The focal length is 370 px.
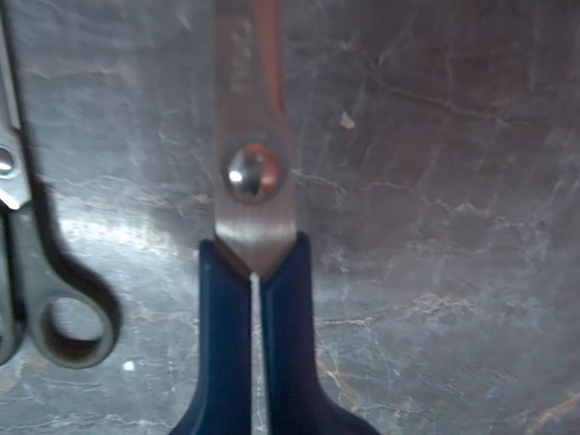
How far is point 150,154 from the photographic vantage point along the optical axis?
12.3 cm

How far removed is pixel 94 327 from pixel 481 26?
0.559 feet

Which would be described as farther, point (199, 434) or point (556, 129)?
point (556, 129)

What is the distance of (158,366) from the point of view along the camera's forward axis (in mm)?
151

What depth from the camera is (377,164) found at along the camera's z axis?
0.463ft

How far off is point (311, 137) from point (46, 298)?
107 mm

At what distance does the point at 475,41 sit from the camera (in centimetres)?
13.4

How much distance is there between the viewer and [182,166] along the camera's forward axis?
0.127 metres

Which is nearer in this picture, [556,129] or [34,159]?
[34,159]

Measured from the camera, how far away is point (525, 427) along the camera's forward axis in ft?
0.682

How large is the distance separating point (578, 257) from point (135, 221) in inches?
7.31

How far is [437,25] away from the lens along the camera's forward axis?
130mm

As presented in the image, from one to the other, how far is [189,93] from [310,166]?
4.7 cm

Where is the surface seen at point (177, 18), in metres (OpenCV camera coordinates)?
(-0.034, -0.054, 0.113)

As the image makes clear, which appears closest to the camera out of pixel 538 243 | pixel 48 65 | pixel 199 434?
pixel 199 434

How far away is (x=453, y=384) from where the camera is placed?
0.612ft

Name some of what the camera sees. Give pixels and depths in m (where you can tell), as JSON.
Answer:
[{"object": "small black scissors", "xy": [18, 291], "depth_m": 0.122}, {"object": "blue-handled scissors", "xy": [227, 326]}]

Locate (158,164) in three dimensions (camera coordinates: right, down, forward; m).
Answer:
(-0.045, -0.016, 0.125)
